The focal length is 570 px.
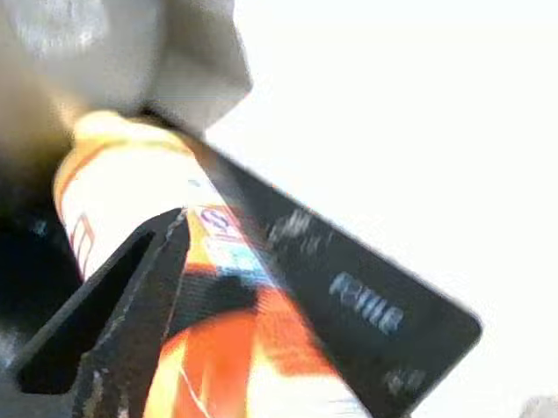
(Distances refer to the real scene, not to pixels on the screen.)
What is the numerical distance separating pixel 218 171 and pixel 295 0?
97 millimetres

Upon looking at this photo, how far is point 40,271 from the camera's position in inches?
9.86

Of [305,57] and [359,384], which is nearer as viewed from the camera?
[359,384]

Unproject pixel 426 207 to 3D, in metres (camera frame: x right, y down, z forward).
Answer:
(0.065, -0.001, 0.246)

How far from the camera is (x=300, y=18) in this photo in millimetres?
301

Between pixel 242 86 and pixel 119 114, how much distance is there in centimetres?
7.7

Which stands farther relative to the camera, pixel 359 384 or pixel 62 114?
pixel 62 114

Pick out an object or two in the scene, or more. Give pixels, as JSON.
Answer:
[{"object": "orange-and-white bottle", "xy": [257, 391]}]

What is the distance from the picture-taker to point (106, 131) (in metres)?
0.267

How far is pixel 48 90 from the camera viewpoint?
0.859 ft

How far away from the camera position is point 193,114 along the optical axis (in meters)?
0.326

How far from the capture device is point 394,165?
0.269 metres

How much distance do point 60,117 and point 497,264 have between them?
0.201 meters

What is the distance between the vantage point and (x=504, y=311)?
202 millimetres

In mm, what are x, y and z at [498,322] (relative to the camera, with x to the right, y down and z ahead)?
(80, 41, 198)

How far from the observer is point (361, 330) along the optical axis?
205mm

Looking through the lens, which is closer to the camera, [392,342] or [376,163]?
[392,342]

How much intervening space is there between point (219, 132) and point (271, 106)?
0.032 meters
